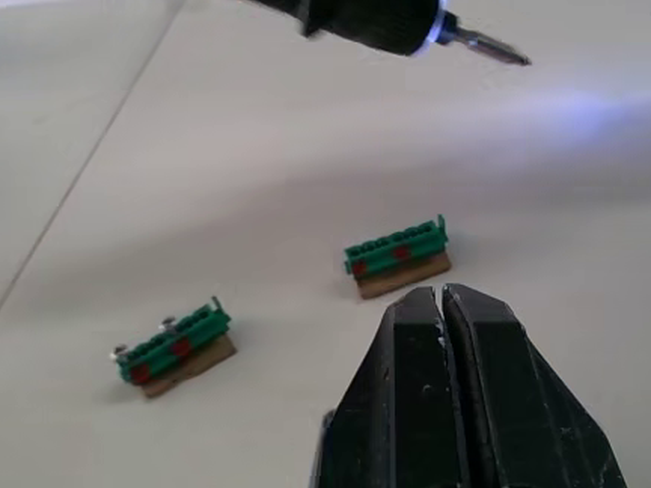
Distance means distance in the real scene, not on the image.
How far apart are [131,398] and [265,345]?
61 mm

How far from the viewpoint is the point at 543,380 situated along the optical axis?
68 mm

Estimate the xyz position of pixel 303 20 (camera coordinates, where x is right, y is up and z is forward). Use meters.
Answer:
(-0.008, 0.082, 0.219)

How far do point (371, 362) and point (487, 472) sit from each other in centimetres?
2.1

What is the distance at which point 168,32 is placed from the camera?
51.7 cm

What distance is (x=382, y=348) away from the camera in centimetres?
7.5

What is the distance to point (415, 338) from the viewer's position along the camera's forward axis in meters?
0.074

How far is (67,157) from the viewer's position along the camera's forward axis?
40.7cm

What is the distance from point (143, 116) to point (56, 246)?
0.408 feet

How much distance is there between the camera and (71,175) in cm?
39.0

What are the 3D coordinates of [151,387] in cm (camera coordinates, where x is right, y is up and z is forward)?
(-7.3, -6.1, 25.5)

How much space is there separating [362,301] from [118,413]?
114 mm

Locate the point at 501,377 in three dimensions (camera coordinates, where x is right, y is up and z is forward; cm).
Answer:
(2.0, -1.6, 6.6)

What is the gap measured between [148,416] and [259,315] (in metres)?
0.063

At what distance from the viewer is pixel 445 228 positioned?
0.945 feet

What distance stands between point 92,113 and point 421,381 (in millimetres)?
429

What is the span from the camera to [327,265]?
0.944ft

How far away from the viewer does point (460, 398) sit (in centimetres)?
6.8
